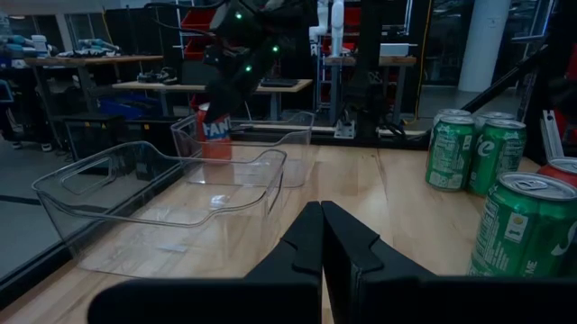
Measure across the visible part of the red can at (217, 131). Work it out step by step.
Actual size ≈ 6.4 cm
Edge pixels: (197, 131), (229, 131)
Size in pixels = 229 − 197 = 32 px
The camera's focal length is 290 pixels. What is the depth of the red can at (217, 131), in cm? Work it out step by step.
Depth = focal length × actual size ÷ size in pixels = 290 × 6.4 ÷ 32 = 58.0 cm
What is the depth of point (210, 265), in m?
0.343
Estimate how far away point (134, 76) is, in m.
3.660
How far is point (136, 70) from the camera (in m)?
3.650
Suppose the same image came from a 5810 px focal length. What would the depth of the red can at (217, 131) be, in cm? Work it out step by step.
Depth = focal length × actual size ÷ size in pixels = 5810 × 6.4 ÷ 32 = 1162.0 cm
